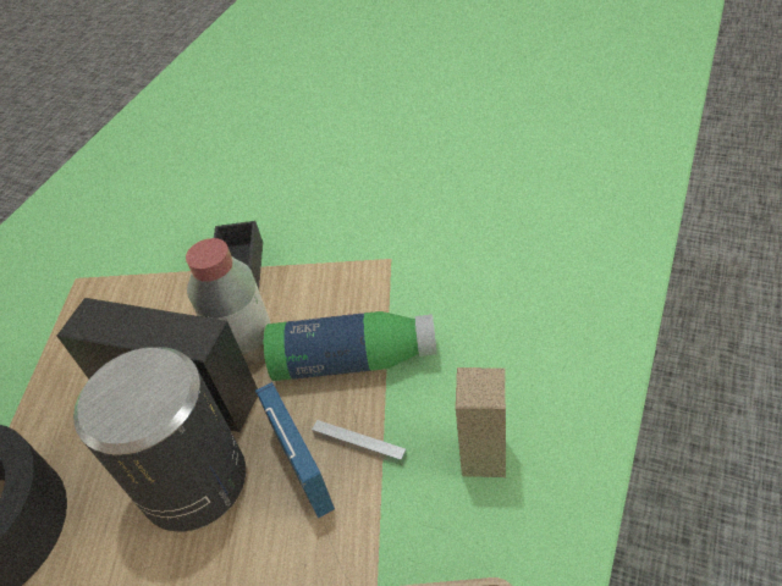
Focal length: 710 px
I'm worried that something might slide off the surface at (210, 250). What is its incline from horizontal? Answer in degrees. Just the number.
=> 0
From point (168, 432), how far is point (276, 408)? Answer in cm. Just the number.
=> 8.6
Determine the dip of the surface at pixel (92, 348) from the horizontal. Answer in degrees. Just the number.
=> 89
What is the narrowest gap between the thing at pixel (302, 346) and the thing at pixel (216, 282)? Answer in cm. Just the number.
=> 0.5
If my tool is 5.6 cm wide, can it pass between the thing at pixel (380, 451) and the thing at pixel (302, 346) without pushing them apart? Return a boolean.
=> false
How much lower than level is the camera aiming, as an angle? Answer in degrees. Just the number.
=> 47
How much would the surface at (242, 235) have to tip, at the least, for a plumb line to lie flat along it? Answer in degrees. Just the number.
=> 0
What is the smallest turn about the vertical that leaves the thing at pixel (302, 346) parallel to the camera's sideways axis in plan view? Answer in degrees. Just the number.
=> 3
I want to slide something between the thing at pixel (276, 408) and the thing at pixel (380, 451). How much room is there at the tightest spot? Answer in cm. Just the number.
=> 1.1
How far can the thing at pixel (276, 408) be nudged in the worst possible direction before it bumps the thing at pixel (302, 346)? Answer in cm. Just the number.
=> 2.7
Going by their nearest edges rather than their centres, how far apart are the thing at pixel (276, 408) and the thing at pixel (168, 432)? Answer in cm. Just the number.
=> 2.6
